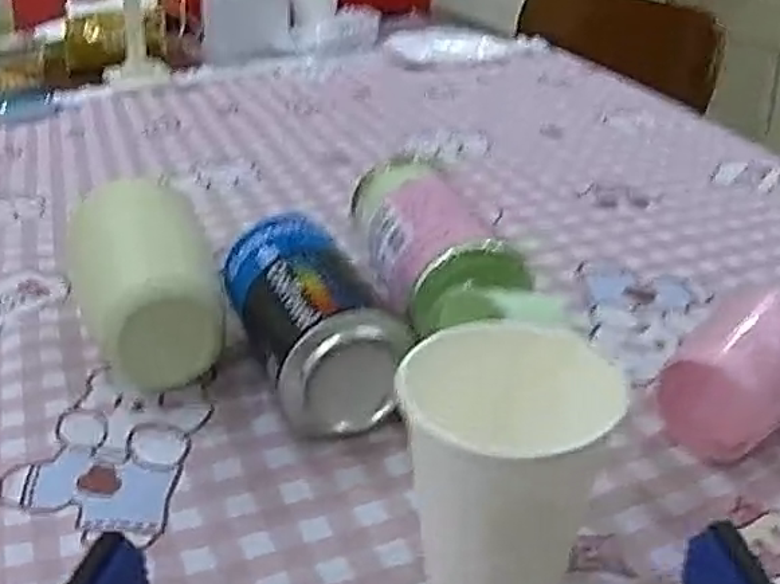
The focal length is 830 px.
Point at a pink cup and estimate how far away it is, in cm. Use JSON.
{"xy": [748, 371], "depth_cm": 33.0}
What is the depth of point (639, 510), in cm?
33.2
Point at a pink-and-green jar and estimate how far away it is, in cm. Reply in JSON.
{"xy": [439, 243], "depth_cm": 40.2}
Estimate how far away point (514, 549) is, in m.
0.260
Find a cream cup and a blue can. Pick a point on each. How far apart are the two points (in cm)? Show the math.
Cream cup: pixel (144, 297), depth ~ 36.0 cm
Blue can: pixel (318, 330), depth ~ 33.5 cm
Gap in the image plane ~ 8.4 cm
Depth gap = 36.0 - 33.5 = 2.5 cm
Total distance = sqrt(gap in the image plane**2 + depth gap**2) = sqrt(8.4**2 + 2.5**2) = 8.8 cm
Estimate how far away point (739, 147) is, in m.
0.746
